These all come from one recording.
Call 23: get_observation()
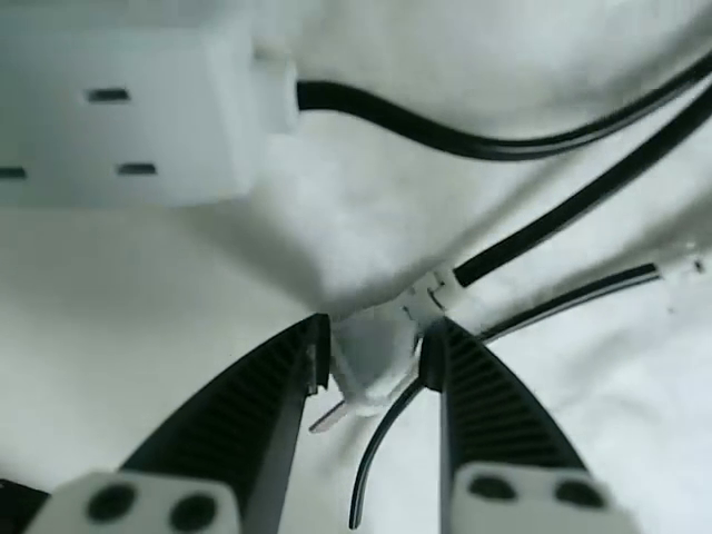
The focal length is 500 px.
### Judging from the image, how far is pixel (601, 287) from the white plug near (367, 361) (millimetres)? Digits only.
54

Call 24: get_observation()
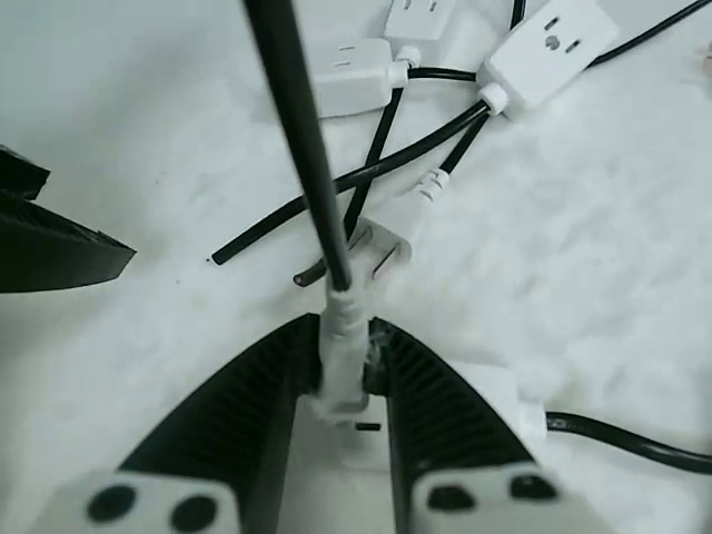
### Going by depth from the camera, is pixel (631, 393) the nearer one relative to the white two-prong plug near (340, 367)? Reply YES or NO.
NO

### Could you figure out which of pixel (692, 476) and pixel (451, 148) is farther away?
pixel (451, 148)

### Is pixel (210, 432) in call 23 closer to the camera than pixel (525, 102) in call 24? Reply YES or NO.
YES

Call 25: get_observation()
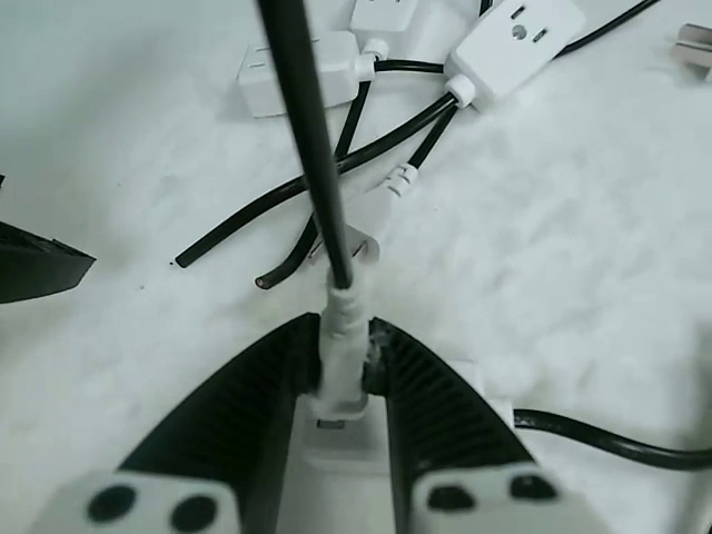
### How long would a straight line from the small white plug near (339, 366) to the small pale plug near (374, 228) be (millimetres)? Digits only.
66

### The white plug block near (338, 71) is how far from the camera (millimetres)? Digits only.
198

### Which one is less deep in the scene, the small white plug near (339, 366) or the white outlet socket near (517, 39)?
small white plug

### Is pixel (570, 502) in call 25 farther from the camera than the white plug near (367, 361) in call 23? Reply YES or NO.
NO

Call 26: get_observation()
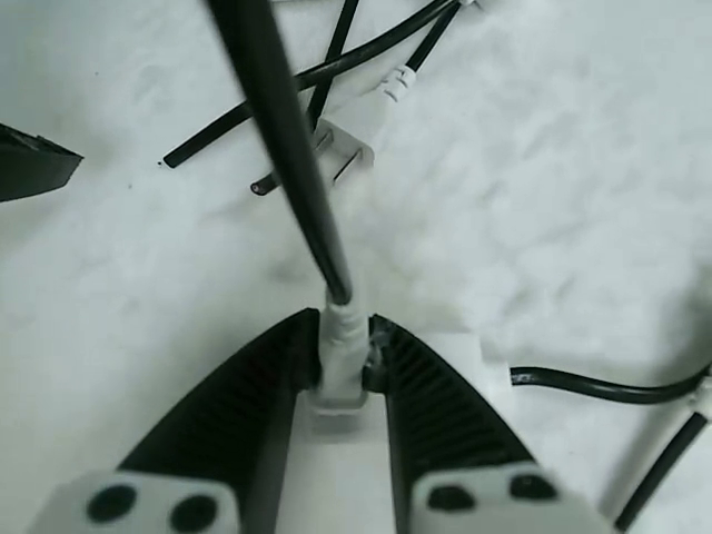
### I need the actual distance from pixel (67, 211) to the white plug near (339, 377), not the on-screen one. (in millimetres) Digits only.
126

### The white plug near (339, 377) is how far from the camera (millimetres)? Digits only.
128

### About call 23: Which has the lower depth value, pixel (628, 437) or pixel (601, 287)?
pixel (601, 287)

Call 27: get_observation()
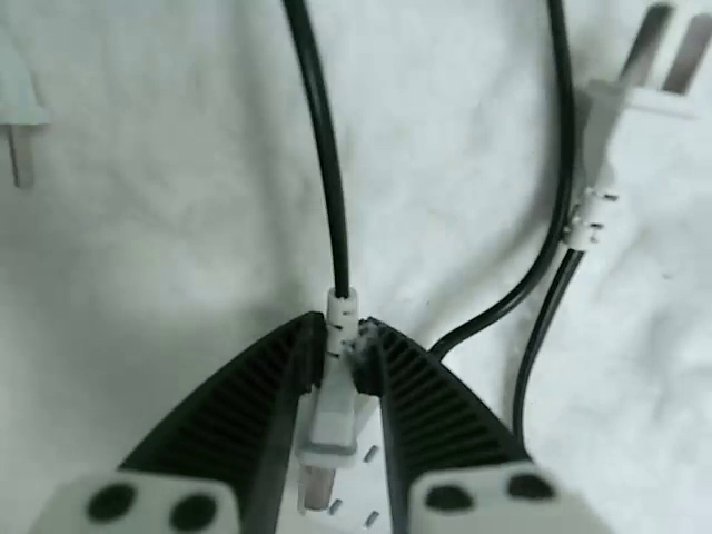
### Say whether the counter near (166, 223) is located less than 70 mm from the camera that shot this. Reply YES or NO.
NO

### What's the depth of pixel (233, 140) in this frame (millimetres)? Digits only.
122

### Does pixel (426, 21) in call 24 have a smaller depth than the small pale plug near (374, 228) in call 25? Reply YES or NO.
NO

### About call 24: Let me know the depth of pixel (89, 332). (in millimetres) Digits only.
185

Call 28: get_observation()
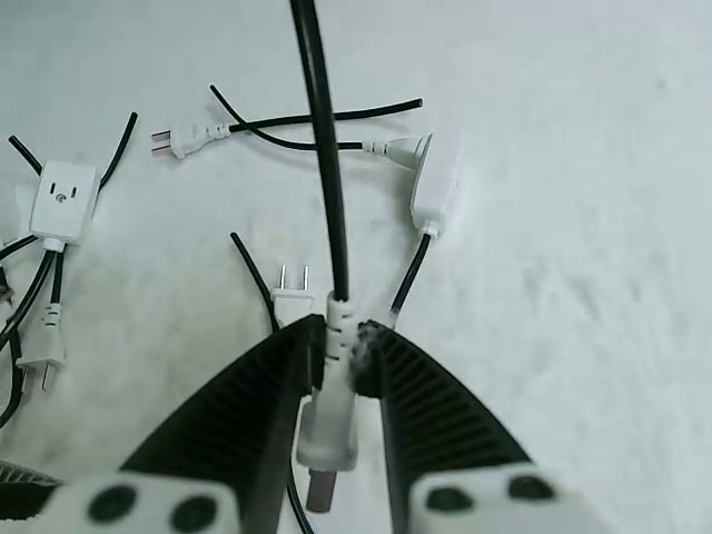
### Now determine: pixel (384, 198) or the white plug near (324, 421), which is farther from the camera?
pixel (384, 198)

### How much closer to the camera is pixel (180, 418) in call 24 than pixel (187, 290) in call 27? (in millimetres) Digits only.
45

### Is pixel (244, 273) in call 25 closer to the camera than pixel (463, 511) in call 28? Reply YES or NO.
NO

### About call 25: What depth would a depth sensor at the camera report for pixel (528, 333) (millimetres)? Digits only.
155

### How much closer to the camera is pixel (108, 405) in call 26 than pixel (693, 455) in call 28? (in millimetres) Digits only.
51

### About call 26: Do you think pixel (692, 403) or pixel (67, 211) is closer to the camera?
pixel (692, 403)

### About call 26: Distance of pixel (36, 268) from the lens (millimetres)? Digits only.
179

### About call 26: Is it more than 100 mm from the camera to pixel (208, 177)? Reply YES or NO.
YES

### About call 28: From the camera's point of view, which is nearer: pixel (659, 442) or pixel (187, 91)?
pixel (659, 442)

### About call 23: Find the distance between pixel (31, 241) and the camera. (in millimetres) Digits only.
109

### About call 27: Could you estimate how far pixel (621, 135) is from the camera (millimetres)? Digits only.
108

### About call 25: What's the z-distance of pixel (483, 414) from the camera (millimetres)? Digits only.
97

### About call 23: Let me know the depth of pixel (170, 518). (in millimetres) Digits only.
71

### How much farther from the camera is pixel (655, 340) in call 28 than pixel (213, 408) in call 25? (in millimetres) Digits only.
144

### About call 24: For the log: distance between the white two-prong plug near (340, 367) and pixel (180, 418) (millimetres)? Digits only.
41

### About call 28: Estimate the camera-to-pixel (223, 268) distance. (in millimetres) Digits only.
297

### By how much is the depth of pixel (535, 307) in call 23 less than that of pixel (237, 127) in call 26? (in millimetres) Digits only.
72

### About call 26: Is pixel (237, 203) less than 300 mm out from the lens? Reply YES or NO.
YES

